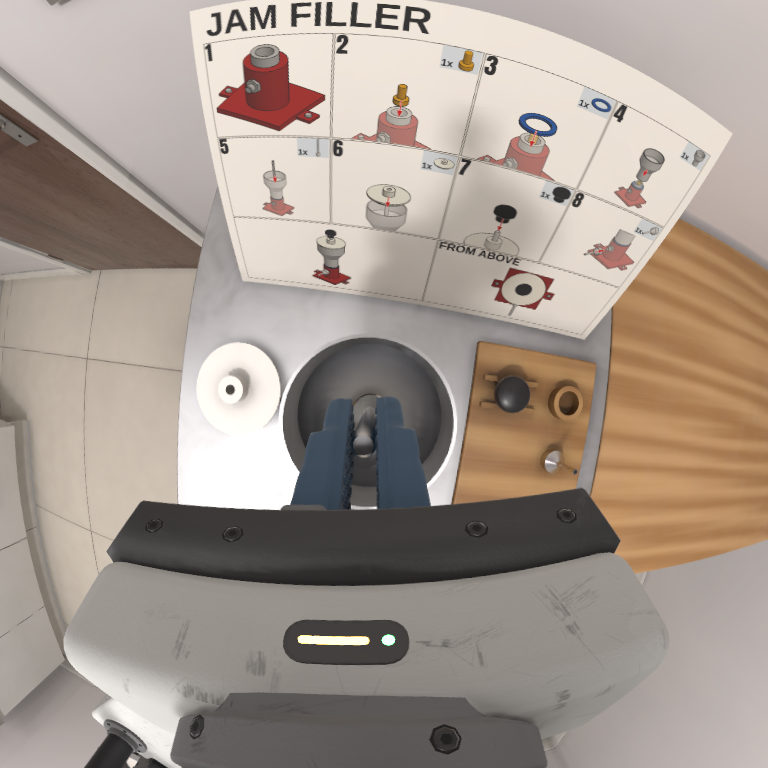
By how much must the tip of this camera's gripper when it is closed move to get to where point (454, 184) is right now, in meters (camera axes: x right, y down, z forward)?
(0.066, -0.177, 0.096)

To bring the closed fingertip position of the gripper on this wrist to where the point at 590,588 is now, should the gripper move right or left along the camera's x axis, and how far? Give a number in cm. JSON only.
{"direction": "right", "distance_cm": 4.4}

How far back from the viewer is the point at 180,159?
47.2cm

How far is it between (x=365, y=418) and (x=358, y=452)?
4.8 centimetres

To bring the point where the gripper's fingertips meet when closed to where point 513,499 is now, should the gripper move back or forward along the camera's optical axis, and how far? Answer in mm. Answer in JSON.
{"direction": "back", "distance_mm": 88}

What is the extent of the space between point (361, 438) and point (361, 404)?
127mm

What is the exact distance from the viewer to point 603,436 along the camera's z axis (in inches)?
16.03

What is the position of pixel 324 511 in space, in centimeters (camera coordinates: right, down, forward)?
(-1.3, 2.8, 7.4)

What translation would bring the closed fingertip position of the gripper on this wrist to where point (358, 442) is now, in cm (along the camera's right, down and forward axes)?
(-0.1, 0.7, -3.0)

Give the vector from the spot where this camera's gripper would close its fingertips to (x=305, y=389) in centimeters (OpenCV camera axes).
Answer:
(-4.4, -1.1, 7.4)

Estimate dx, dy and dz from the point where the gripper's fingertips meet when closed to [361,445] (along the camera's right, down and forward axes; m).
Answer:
(0.000, 0.008, -0.029)

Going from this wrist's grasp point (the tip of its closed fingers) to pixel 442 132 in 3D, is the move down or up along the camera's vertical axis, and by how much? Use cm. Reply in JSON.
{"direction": "up", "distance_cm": 20.1}

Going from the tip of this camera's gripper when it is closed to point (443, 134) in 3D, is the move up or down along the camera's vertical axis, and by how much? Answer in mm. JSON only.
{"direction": "up", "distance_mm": 200}

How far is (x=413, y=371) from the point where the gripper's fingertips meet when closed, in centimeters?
8.8

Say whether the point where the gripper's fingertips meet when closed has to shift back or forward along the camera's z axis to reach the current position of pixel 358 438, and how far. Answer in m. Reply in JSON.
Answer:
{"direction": "back", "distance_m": 0.030}

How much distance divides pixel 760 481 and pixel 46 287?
8.788ft

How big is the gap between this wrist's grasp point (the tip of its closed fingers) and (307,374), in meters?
0.077

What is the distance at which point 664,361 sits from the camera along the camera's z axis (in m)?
0.407

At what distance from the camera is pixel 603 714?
1.033m

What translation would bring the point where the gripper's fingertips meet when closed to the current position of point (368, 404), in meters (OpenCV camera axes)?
(-0.003, 0.000, 0.096)
